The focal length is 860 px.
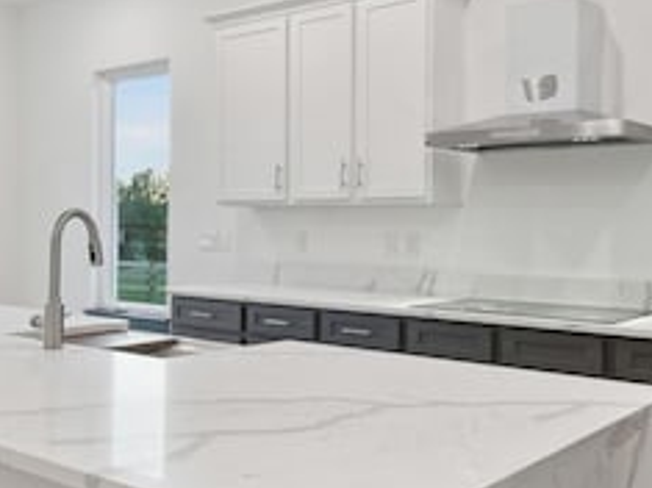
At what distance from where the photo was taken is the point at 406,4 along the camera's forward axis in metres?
4.07

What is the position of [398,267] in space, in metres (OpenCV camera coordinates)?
(0.40, 0.13, 4.49)

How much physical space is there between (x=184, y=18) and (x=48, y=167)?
70.5 inches

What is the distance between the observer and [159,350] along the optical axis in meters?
2.71

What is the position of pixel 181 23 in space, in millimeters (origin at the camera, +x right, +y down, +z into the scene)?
(-908, -1436, 5813)

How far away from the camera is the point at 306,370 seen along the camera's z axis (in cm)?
202

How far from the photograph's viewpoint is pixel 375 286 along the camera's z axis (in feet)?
15.1

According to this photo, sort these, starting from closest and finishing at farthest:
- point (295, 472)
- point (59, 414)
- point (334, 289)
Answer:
1. point (295, 472)
2. point (59, 414)
3. point (334, 289)

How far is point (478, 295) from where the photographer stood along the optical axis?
4102 mm

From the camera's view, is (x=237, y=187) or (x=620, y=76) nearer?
(x=620, y=76)

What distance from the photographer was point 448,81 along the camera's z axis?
408cm

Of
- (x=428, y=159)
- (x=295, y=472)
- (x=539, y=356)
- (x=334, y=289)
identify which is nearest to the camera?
(x=295, y=472)

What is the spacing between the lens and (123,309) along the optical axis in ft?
20.2

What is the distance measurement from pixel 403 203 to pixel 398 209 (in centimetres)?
31

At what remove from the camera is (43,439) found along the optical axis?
1.43 meters

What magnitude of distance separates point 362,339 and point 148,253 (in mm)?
2756

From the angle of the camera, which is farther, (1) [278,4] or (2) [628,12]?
(1) [278,4]

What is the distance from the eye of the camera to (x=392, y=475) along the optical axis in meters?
1.18

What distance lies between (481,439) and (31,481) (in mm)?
948

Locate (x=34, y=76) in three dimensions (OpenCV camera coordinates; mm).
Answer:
(-2180, -1276, 6948)

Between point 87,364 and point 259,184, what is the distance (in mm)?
2680

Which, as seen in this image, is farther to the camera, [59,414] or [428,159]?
[428,159]

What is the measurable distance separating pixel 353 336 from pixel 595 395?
2245 millimetres
